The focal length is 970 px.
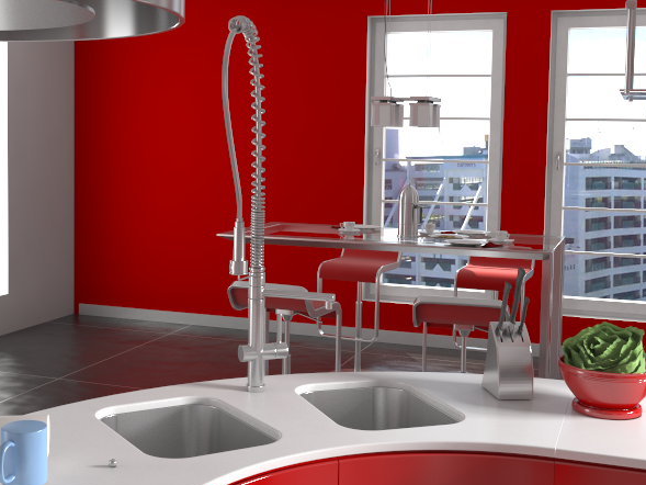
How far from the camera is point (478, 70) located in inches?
276

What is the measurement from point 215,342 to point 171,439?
4.77 metres

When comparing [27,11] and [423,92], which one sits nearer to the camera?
[27,11]

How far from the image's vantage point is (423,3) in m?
6.96

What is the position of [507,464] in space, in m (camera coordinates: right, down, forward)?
(0.39, 0.47, 2.10)

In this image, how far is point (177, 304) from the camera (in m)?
7.81

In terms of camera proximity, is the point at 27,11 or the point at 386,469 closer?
the point at 27,11

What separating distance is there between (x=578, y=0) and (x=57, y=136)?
4.10 meters

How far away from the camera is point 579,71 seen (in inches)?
268

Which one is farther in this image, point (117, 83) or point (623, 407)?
point (117, 83)

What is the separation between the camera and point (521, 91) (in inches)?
268

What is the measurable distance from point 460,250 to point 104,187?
13.3 feet

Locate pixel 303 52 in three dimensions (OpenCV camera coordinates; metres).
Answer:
(-0.15, -1.43, 7.27)

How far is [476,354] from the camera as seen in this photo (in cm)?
695

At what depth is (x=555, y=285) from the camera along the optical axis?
17.3 ft

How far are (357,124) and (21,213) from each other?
2.64 m

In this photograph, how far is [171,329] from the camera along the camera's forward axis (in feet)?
24.8

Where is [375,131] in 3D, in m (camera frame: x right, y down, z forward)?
(0.39, -0.83, 7.27)

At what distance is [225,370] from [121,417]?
4.03 m

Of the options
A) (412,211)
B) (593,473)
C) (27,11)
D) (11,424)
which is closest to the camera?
(27,11)

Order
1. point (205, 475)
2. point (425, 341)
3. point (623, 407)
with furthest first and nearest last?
point (425, 341), point (623, 407), point (205, 475)

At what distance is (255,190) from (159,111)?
5.46 m

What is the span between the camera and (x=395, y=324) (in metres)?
7.26
